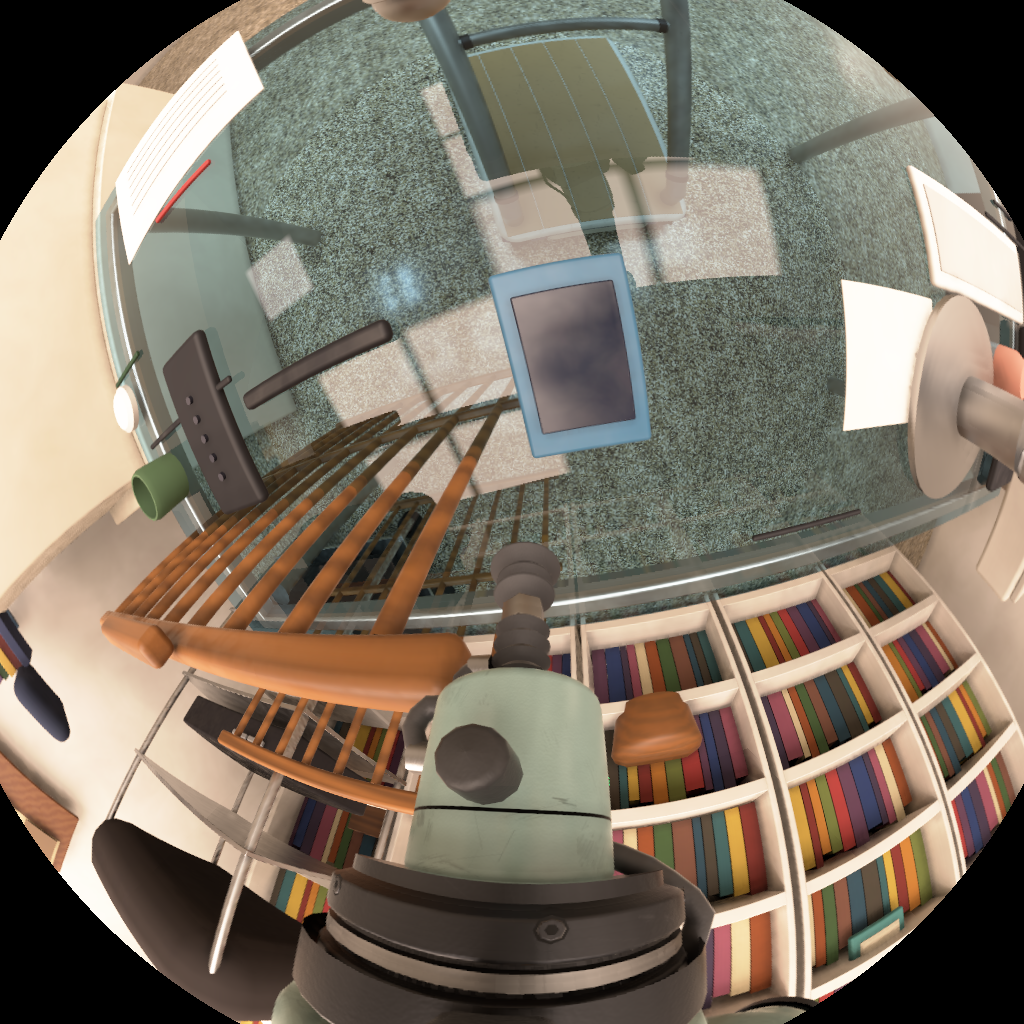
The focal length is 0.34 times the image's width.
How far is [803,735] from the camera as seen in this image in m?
0.790

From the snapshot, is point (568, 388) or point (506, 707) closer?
point (506, 707)

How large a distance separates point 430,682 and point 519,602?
5.5 cm

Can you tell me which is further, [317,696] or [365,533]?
[365,533]

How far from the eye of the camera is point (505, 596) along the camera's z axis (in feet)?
0.358

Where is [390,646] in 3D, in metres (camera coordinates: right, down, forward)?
(-0.054, 0.060, 0.141)

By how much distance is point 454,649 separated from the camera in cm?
13.6

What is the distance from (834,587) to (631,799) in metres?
1.322

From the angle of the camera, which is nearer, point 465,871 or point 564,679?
point 465,871

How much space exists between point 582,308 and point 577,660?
1407 mm

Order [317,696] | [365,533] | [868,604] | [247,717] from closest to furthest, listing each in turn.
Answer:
[317,696]
[365,533]
[247,717]
[868,604]

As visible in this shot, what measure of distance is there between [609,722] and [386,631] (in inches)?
50.90

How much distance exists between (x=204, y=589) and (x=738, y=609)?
1.782 m

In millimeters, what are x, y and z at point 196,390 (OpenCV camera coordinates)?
(-416, -160, 307)

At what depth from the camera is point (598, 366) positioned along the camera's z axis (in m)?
0.281

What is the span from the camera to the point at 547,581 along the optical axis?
0.108 m

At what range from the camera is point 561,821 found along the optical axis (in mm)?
40

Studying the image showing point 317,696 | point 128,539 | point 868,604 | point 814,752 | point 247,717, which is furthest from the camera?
point 868,604

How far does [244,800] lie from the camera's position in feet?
3.553

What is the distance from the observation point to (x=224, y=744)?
429mm

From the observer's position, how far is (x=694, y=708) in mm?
1060

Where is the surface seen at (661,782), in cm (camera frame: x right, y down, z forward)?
(52.7, 95.3, 89.2)

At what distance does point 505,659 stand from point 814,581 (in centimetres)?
187.2
